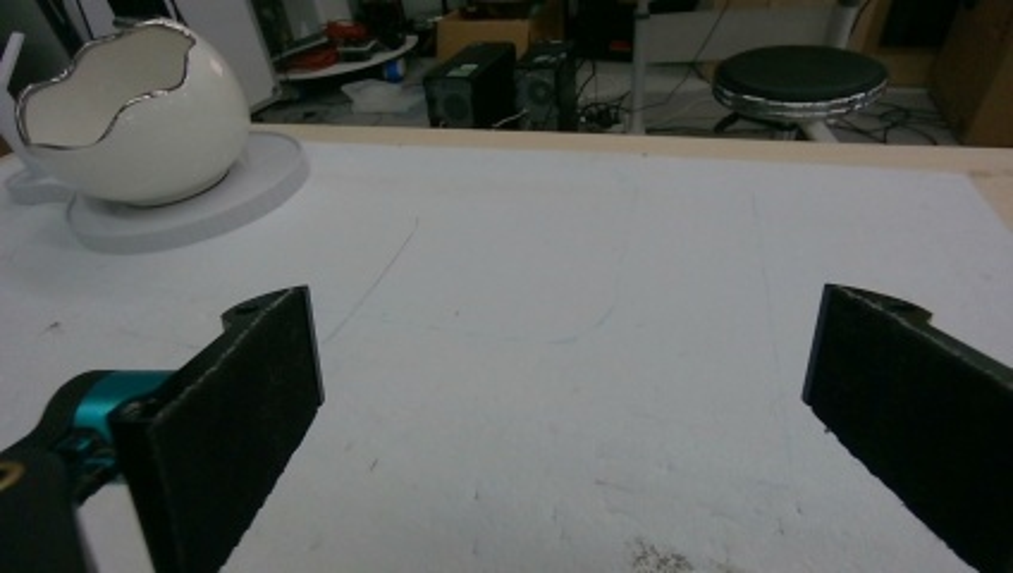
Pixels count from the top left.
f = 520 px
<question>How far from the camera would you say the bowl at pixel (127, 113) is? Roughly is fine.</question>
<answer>0.30 meters.</answer>
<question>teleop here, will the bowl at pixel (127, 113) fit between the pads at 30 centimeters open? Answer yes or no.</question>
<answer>Yes.</answer>
